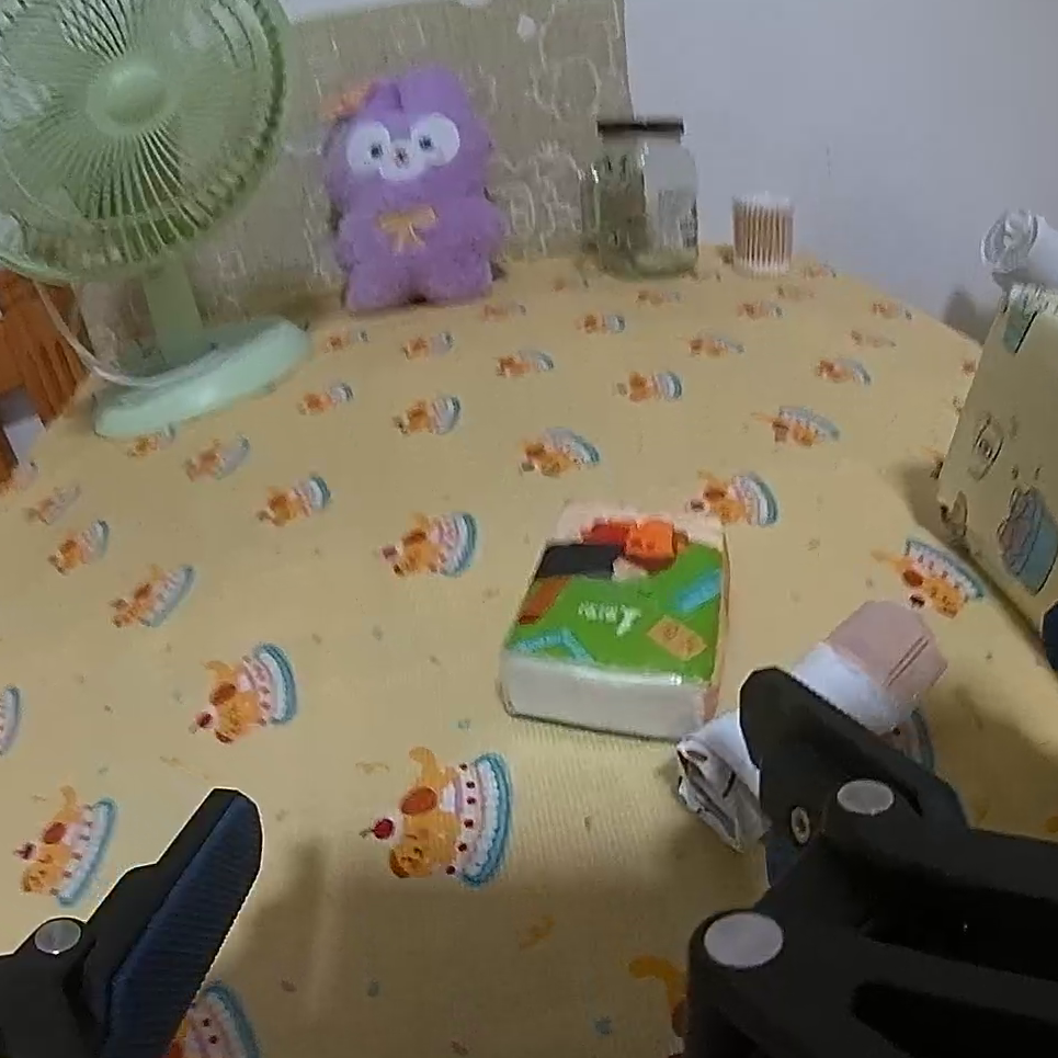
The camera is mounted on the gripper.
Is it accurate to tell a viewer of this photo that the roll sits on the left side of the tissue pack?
no

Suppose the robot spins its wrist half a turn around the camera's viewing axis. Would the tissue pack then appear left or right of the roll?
right

